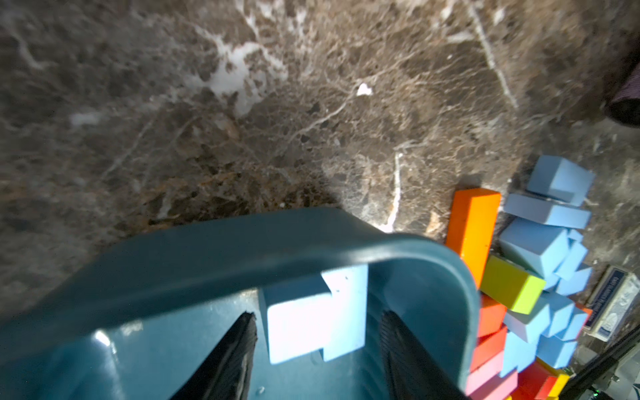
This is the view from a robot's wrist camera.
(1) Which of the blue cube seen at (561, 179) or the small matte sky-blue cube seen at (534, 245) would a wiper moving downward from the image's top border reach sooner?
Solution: the blue cube
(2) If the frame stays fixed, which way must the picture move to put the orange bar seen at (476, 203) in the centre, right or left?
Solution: left
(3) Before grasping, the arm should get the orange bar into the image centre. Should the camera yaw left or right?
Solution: right
